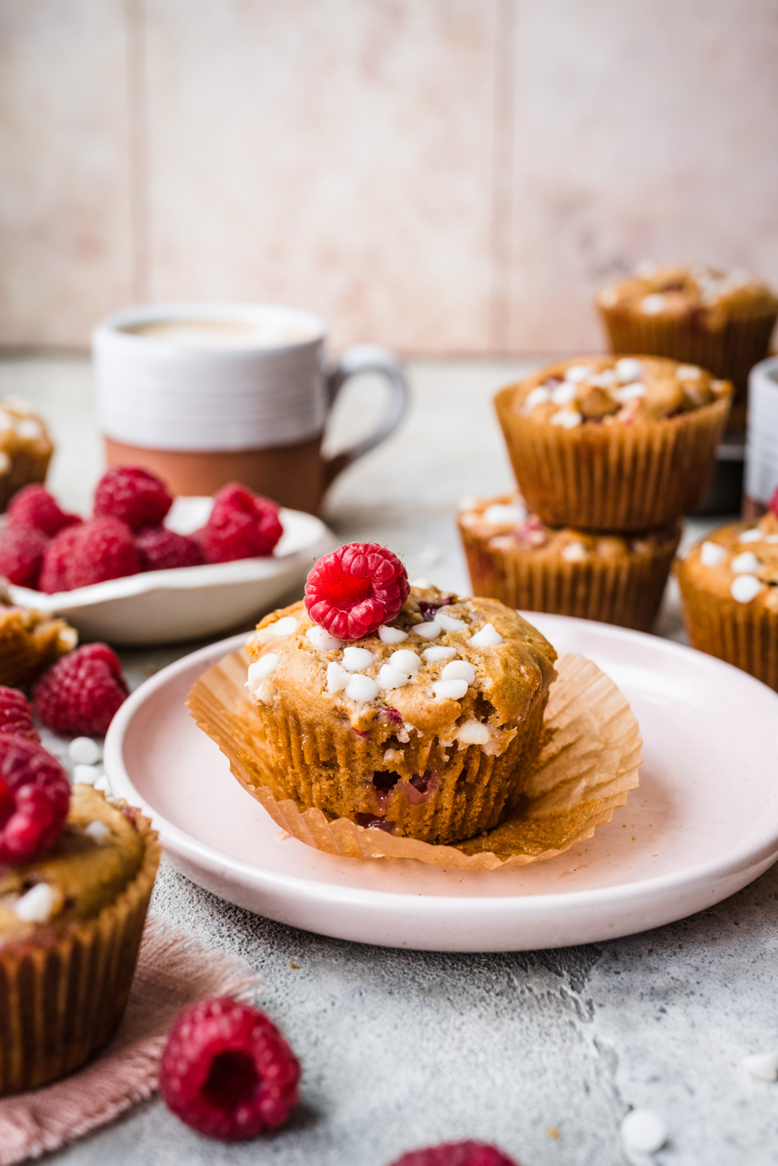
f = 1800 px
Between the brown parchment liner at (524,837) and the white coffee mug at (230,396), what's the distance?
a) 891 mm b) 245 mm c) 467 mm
b
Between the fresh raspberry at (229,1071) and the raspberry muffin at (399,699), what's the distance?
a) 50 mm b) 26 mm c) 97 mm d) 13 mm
c
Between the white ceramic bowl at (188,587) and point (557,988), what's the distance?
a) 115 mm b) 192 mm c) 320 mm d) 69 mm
b
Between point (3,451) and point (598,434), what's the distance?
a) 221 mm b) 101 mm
a
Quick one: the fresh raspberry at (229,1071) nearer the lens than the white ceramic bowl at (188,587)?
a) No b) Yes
b
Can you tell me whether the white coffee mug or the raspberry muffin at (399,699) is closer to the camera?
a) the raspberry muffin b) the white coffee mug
a
